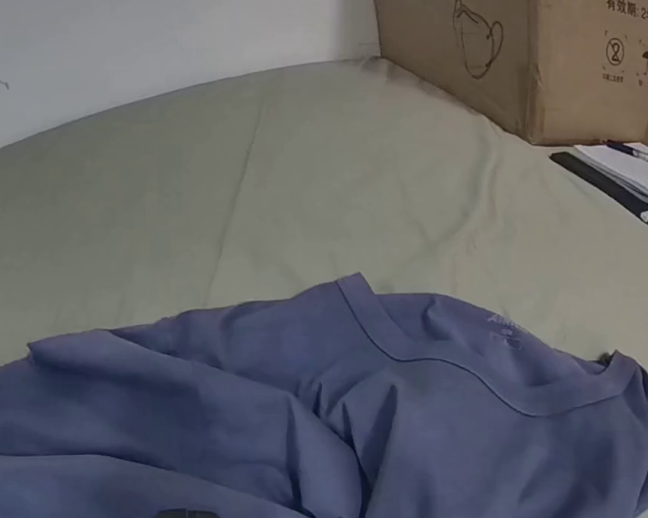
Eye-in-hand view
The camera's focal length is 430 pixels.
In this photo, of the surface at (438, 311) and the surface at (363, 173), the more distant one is the surface at (363, 173).
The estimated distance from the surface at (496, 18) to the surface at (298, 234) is 45.9 cm.
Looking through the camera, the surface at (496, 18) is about 54.0 cm away.
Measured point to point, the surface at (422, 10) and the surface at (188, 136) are 50.8 cm apart.
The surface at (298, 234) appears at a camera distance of 37.7 cm.
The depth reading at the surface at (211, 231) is 39.2 cm.
